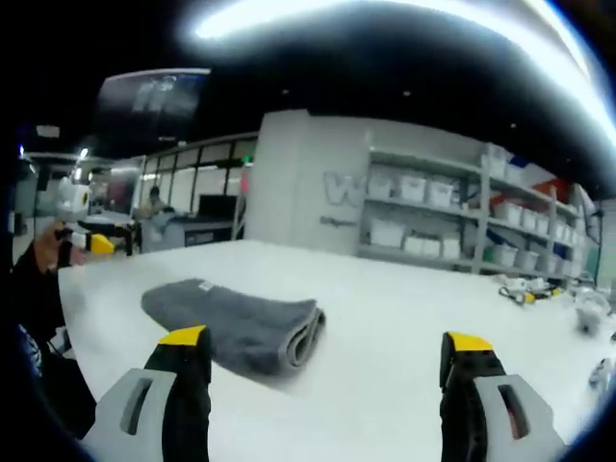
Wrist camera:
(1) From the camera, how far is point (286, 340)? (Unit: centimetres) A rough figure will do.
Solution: 23 cm
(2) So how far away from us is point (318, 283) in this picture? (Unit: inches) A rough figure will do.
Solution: 25 in
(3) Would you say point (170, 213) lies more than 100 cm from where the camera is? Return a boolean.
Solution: true
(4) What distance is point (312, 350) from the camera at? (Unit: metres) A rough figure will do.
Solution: 0.28 m
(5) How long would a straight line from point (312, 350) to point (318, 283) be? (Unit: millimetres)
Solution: 343 mm
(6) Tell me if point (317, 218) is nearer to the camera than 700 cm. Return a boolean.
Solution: true
